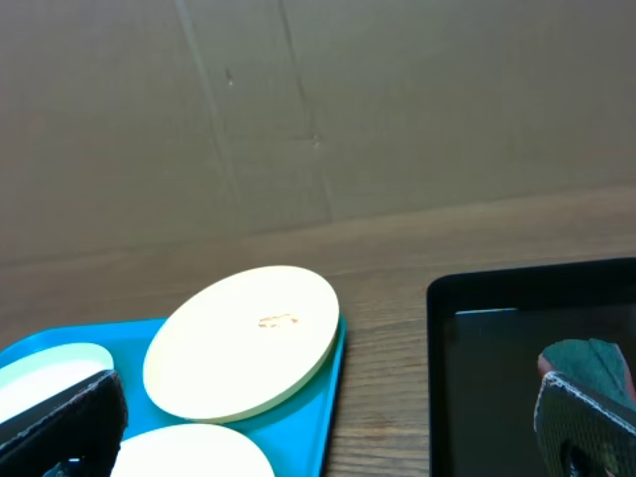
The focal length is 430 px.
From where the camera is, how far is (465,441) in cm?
27.3

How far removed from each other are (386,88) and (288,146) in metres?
0.162

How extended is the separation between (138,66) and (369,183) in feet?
1.229

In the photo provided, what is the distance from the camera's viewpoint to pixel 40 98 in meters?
0.686

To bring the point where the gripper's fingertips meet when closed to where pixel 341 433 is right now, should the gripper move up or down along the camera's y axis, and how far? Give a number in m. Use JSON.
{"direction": "down", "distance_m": 0.105}

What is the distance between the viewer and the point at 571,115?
0.526 meters

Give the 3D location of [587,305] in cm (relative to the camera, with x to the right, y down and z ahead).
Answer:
(22.6, 5.6, 35.1)

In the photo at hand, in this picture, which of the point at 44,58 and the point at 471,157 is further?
the point at 44,58

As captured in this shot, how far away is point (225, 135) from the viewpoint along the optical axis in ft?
2.107

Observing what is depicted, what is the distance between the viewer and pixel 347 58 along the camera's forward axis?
0.557 meters

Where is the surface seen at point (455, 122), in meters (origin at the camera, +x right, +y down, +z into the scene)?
(0.181, -0.153, 0.561)

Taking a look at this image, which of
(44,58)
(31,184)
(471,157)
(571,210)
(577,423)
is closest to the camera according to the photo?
(577,423)

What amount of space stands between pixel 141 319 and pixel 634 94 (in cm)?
65.5

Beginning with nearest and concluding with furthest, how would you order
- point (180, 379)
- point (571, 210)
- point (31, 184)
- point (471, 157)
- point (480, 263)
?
point (180, 379) < point (480, 263) < point (571, 210) < point (471, 157) < point (31, 184)

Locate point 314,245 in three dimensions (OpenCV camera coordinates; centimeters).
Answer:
(-0.4, 1.0, 60.0)

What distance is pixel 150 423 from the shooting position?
0.360 m

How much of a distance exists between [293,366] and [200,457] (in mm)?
100

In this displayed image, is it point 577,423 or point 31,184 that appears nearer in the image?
point 577,423

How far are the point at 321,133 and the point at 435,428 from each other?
436 millimetres

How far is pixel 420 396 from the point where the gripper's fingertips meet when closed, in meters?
0.251

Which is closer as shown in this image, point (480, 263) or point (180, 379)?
point (180, 379)

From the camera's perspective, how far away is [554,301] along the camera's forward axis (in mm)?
358

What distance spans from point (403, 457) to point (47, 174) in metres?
0.748

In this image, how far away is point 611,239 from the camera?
43.8 cm

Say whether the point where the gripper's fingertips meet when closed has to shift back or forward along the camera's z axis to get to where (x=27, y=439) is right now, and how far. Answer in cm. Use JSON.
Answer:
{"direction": "back", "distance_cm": 2.6}

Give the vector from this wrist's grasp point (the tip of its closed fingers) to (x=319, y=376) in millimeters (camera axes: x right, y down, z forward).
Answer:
(0, 81, 263)

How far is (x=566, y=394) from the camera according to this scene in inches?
3.32
